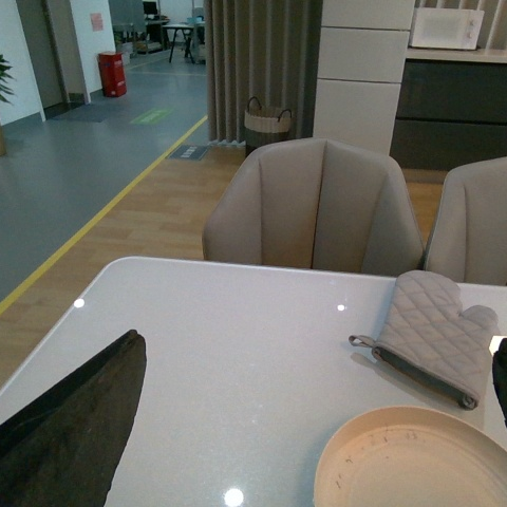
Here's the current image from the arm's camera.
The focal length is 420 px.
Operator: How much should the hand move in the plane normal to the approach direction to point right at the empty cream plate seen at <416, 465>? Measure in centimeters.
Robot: 13.5 cm right, 33.2 cm down
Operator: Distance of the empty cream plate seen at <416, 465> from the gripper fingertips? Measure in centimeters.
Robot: about 40.7 cm
